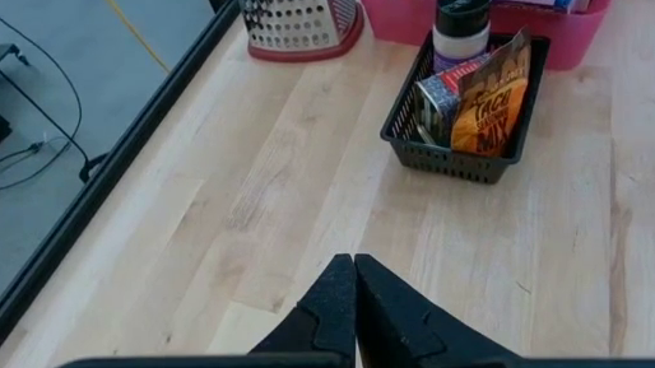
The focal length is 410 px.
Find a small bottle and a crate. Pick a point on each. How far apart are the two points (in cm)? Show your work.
Small bottle: pixel (463, 5), depth ≈ 33.6 cm
Crate: pixel (479, 168), depth ≈ 33.8 cm
Offset across the image ≈ 13.5 cm
Depth offset = 33.8 - 33.6 = 0.2 cm
Straight-line distance = sqrt(offset across the image^2 + depth offset^2) = sqrt(13.5^2 + 0.2^2) = 13.5 cm
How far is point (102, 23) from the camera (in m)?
2.602
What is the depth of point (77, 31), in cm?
262.4
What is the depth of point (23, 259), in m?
1.598
